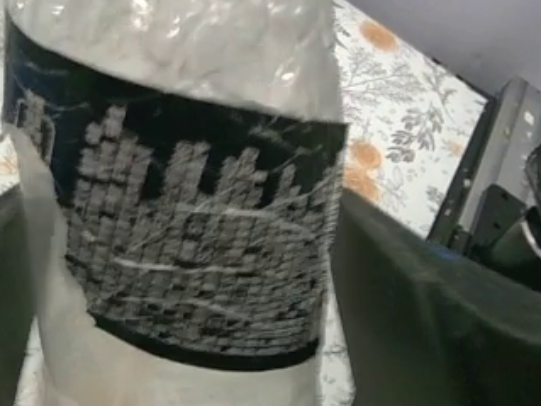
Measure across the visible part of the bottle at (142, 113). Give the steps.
Real size ≈ 5.0 cm
Edge pixels: (4, 113), (341, 113)
Size in pixels = 341 - 4 = 337 px
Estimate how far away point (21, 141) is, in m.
0.095
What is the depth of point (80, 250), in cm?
9.4
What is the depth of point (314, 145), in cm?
9.6
